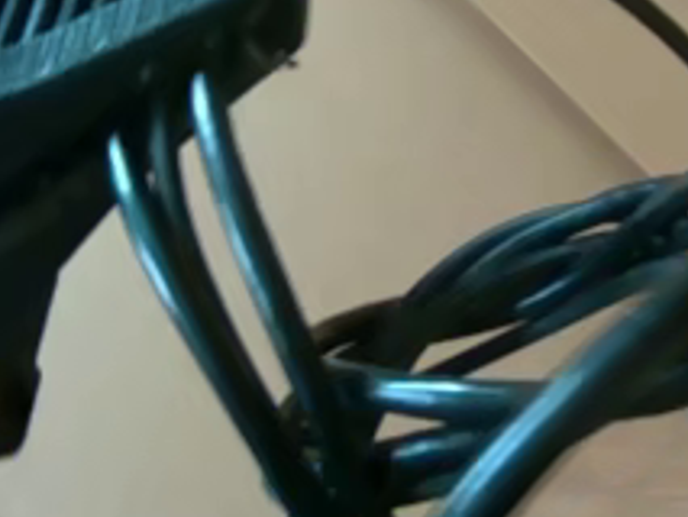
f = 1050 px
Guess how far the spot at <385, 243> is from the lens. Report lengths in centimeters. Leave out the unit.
97.6

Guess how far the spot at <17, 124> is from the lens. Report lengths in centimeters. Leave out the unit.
13.7

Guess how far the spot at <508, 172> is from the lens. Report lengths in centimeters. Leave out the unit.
99.8

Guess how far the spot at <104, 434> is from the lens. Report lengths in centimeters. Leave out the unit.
92.4

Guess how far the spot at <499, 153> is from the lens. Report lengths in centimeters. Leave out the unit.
99.9

